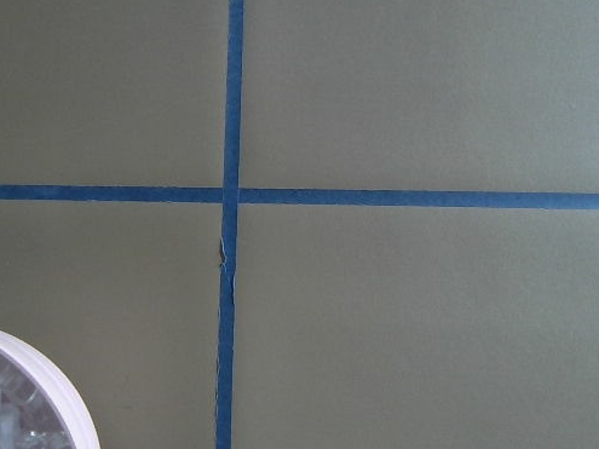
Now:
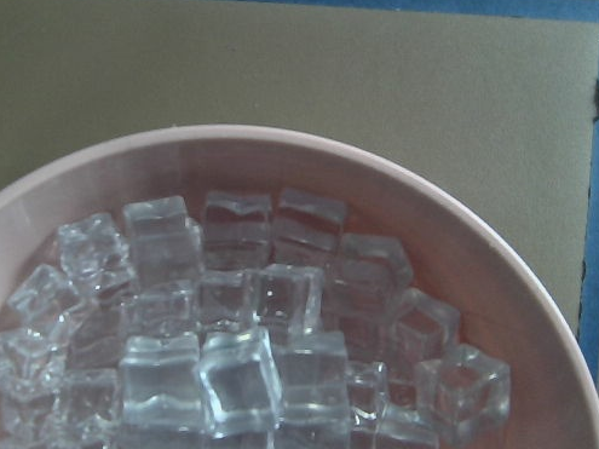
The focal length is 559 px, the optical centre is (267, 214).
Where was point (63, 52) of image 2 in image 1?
out of view
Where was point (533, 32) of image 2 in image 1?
[178, 211]
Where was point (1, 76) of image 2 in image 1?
out of view
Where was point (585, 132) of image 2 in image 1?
[214, 273]
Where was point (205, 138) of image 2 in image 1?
out of view
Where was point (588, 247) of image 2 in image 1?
[220, 349]
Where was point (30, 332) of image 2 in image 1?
out of view
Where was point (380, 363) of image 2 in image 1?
[34, 431]
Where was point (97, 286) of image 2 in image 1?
out of view
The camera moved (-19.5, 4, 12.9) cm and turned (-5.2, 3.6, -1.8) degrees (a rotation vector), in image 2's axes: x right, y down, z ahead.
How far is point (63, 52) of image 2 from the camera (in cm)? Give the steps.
Match in image 1: out of view, so can't triangulate
Depth ≈ 23.7 cm
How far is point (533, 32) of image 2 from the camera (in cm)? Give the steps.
Match in image 1: (178, 211)
Lens distortion: small
With the camera's turn undone = (178, 211) rotated by (5.2, -3.6, 1.8) degrees = (142, 156)
Disparity in x = 142 − 533 = -391 px
Pixels from centre = 142 − 267 = -125 px
Depth = (focal length × move right − pixels from centre × move ahead) ÷ disparity = (559 × (-19.5) − (-125) × 12.9) ÷ (-391) = (-10900.5 − (-1612.5)) ÷ (-391) = -9288 ÷ (-391) = 23.8 cm
